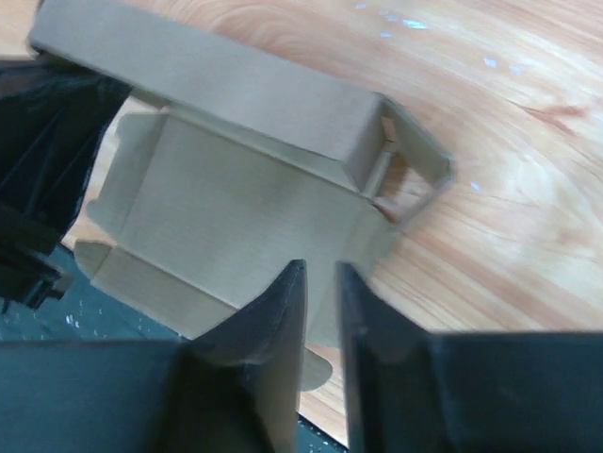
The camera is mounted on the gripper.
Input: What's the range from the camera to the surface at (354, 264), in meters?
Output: 0.209
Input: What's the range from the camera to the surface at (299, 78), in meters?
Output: 0.124
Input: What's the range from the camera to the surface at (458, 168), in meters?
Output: 0.182
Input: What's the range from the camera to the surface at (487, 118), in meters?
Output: 0.174
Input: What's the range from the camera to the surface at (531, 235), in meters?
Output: 0.175
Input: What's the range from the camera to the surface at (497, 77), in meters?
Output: 0.170
